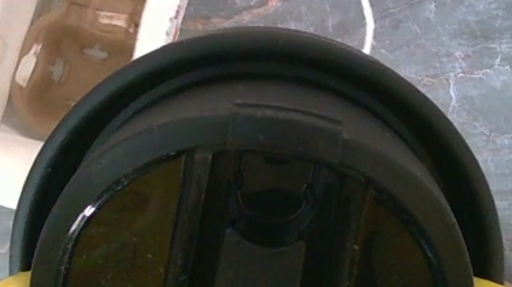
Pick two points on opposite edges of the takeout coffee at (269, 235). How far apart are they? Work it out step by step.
Real size ~ 9.0 cm
Opposite edges: (13, 235), (500, 235)
Size in pixels = 500 - 13 = 487 px
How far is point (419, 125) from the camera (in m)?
0.097
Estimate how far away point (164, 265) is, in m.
0.084
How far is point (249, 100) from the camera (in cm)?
8.2
